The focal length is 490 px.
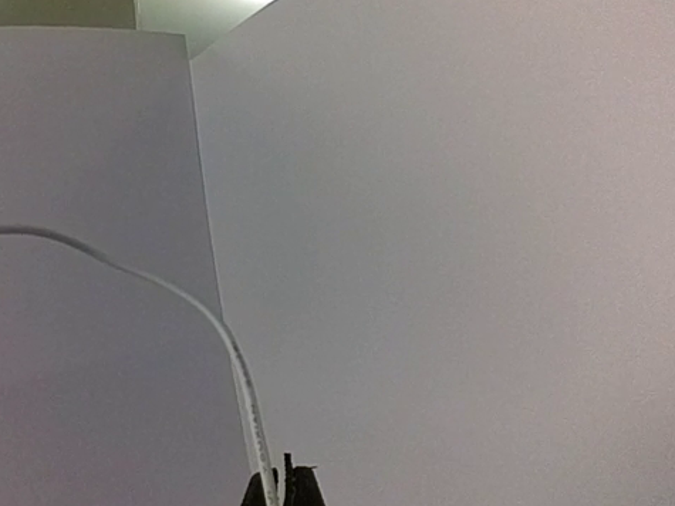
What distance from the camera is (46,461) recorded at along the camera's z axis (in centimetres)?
52.8

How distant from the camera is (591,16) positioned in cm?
31.4

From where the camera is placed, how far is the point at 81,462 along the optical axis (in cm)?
56.3

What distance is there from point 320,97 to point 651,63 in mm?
353

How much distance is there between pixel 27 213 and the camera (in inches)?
21.22

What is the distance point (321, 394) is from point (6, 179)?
0.493m

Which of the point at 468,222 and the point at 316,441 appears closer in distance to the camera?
the point at 468,222

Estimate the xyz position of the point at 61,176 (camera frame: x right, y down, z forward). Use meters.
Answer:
(-0.367, -0.102, 0.575)

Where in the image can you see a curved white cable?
(246, 377)

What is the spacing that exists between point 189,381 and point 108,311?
166mm

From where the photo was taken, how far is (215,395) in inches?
28.51

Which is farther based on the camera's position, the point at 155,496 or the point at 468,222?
the point at 155,496

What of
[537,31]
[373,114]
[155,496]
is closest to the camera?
[537,31]

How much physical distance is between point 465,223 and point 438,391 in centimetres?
16.9

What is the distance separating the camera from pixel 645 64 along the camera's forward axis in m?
0.293

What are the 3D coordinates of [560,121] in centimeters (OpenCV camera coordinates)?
(17.8, -10.2, 35.1)

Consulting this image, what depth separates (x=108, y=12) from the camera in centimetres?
92.5

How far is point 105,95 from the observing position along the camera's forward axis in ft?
2.043
